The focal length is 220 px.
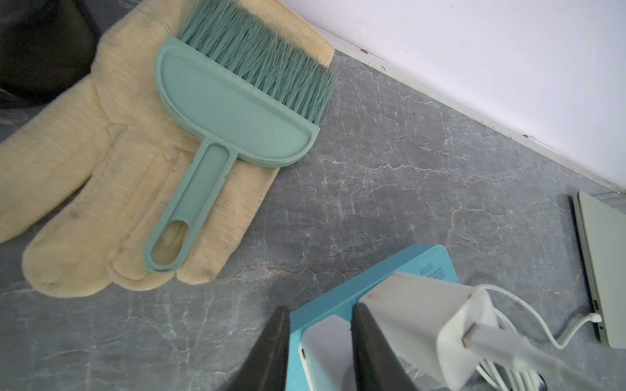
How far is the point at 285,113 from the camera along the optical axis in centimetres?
17.5

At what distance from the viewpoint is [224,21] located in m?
0.169

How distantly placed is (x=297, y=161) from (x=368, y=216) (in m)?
0.080

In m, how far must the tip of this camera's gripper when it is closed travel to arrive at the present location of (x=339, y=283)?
0.087

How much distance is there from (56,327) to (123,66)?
0.477 ft

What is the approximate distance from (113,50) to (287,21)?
0.430 ft

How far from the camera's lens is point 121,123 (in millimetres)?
136

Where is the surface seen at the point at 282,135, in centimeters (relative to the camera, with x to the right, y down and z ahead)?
(-2.5, -4.2, 17.1)

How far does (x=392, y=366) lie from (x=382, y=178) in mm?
173

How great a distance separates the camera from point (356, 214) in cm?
19.8

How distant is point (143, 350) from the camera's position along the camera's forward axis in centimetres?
12.5

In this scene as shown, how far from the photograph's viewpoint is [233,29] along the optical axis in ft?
0.563

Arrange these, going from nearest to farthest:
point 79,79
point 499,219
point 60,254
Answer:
point 60,254 → point 79,79 → point 499,219

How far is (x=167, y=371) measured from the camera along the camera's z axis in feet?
0.416

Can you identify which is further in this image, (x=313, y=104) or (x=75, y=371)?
(x=313, y=104)

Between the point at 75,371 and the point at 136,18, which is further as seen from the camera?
the point at 136,18

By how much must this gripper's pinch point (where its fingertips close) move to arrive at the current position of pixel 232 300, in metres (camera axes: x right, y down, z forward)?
(-0.055, 0.017, 0.052)

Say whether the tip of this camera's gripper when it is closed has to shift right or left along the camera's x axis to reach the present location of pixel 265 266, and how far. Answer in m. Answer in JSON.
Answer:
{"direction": "left", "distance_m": 0.036}

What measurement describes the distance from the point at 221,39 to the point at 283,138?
8.3 centimetres

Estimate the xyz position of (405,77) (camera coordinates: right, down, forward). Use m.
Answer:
(0.111, -0.132, 0.268)

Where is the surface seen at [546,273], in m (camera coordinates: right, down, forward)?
(0.310, 0.101, 0.293)

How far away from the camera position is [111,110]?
136 millimetres

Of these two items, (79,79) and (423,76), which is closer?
(79,79)

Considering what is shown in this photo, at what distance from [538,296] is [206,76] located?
42.6 centimetres

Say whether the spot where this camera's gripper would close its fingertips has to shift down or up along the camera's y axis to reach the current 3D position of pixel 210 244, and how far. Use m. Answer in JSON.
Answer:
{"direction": "up", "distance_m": 0.021}

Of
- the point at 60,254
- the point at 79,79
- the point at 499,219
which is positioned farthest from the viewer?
the point at 499,219

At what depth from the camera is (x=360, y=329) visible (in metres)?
0.078
